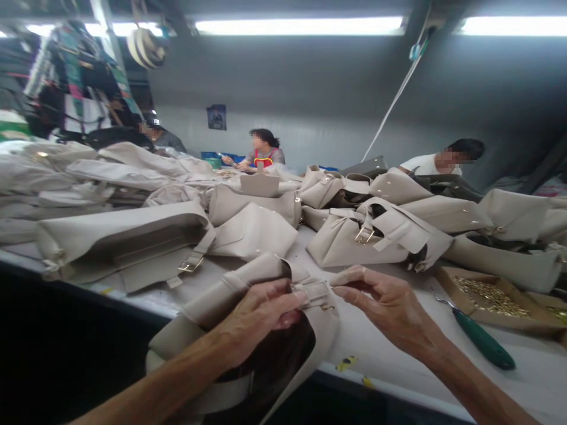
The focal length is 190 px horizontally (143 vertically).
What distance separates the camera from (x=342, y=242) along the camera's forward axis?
0.423 metres

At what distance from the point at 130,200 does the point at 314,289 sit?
2.157 feet

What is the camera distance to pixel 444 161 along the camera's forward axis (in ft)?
4.364

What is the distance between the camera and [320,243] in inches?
18.97

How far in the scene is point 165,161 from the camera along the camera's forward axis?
86.0 centimetres

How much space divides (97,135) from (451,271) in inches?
65.44

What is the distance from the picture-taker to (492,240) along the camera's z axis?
0.463 m

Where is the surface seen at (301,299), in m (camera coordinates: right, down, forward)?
(0.022, 0.134, 0.214)

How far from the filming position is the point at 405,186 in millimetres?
575

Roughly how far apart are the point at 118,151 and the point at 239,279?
32.60 inches

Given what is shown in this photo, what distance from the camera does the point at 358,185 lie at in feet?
2.354

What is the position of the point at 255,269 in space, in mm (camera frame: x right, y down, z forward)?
(-35, 100, 252)

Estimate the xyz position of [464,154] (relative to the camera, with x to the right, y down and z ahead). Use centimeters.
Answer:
(127.6, -55.0, 118.2)

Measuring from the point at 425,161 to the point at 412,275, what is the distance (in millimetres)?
1509

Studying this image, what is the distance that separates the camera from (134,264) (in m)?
0.420

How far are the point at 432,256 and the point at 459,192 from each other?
33.4 centimetres

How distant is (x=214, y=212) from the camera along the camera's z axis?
63.1cm
